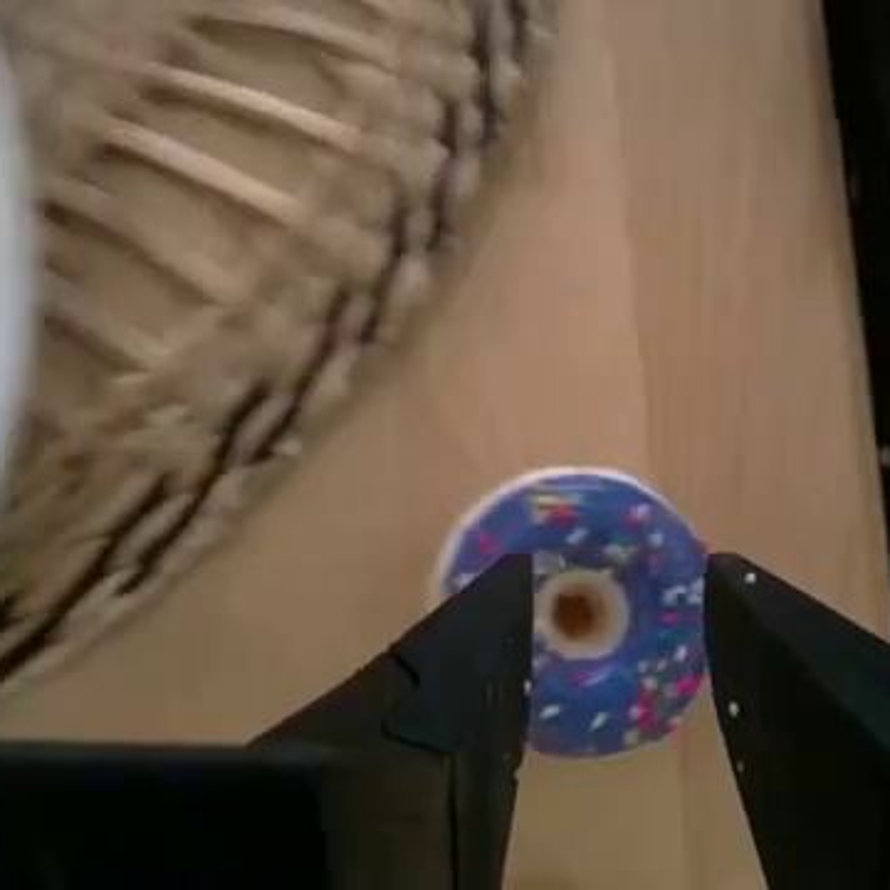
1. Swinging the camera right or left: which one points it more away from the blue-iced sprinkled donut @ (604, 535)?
left
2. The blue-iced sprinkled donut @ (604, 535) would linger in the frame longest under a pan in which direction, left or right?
right
